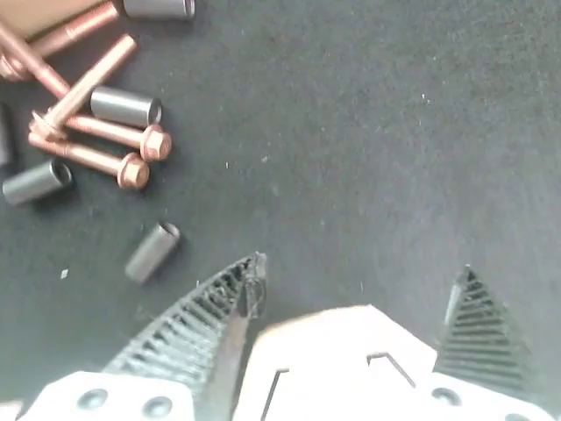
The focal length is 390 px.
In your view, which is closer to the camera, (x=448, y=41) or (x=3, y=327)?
(x=448, y=41)

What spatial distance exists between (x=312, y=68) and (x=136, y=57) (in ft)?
0.335

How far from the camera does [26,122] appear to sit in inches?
9.45

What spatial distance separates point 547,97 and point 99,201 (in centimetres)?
26.2

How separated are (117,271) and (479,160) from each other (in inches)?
8.87

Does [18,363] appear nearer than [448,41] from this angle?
No

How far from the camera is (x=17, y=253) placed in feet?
0.829

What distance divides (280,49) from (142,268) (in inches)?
6.05

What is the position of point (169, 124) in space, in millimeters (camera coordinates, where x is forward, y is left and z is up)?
(233, 71, 51)

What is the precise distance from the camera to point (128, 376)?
0.081 meters

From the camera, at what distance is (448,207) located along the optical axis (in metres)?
0.224

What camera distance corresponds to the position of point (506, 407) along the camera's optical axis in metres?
0.072

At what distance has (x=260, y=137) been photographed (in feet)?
0.750

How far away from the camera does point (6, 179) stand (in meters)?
0.247

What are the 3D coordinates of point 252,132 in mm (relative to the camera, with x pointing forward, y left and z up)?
(229, 22, 46)

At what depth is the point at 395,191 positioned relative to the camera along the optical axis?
0.226 metres

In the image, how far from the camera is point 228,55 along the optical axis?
0.224 meters

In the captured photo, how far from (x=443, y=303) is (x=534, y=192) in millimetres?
80

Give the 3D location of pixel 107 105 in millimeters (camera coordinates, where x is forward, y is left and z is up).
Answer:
(224, 103, 59)
